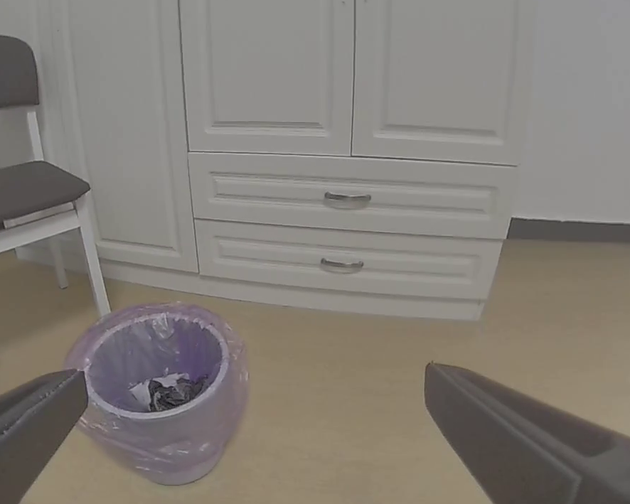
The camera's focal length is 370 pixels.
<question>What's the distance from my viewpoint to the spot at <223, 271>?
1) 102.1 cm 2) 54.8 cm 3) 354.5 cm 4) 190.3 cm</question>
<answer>1</answer>
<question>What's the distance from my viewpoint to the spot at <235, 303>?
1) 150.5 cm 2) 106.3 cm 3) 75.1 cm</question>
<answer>2</answer>
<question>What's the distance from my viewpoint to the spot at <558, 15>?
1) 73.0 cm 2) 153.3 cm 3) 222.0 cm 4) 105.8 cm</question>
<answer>4</answer>
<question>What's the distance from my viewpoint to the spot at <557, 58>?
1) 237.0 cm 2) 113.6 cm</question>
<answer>2</answer>
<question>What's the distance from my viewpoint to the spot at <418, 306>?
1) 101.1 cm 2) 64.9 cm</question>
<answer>1</answer>
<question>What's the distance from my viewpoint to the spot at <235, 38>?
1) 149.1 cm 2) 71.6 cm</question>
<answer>2</answer>
